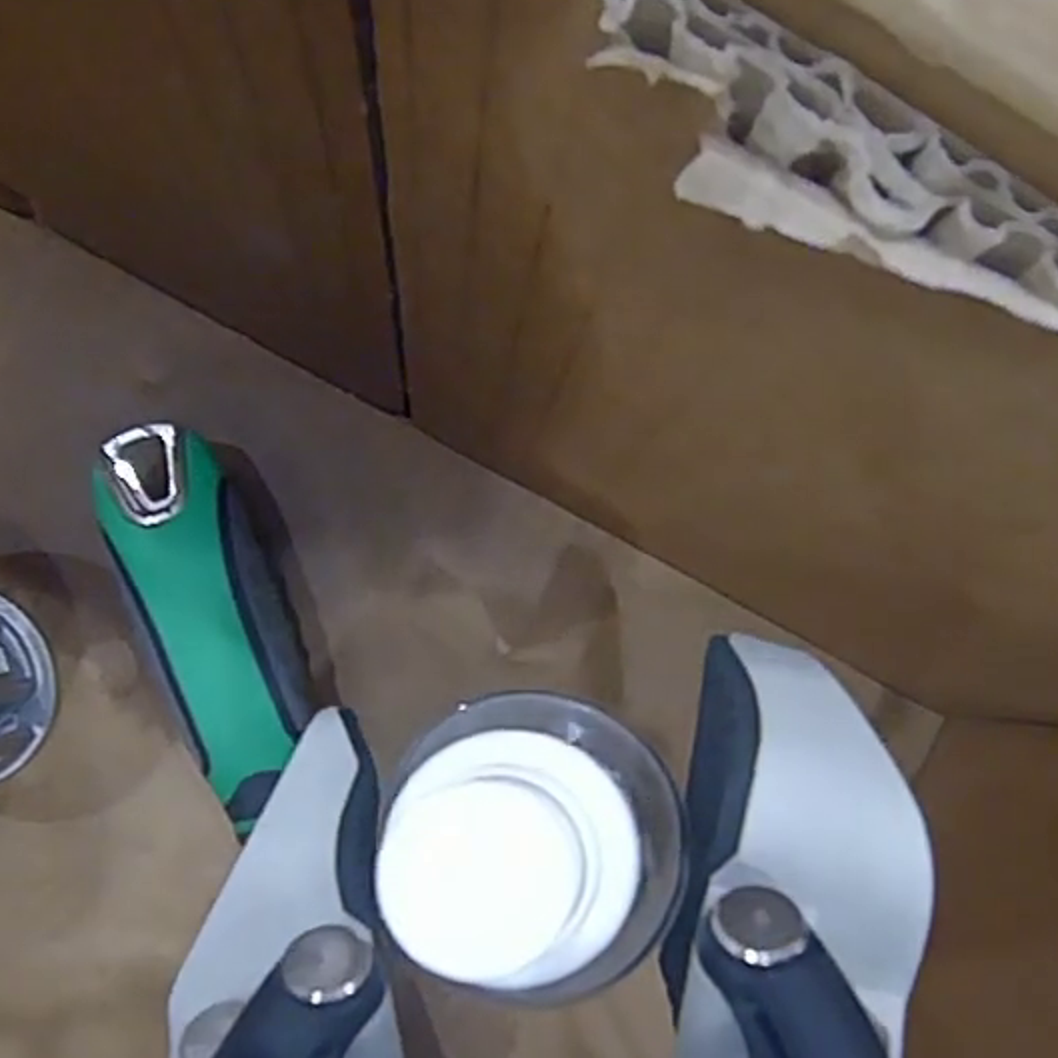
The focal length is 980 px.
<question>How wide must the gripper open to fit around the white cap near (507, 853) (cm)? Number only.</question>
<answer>2.6</answer>
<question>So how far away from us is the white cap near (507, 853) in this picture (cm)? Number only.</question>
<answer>9.4</answer>
